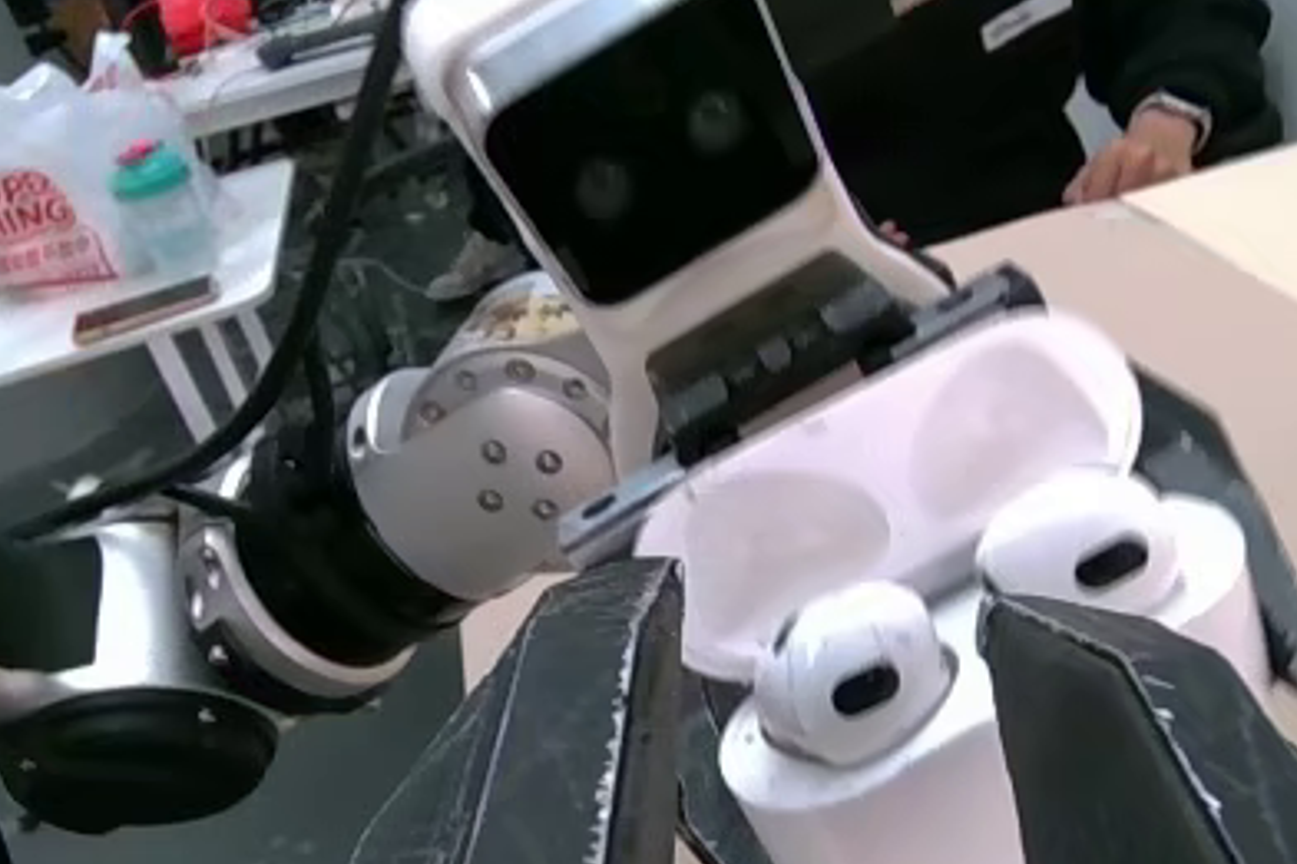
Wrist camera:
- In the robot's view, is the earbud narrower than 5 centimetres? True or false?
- True
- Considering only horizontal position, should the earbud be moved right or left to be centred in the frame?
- Left
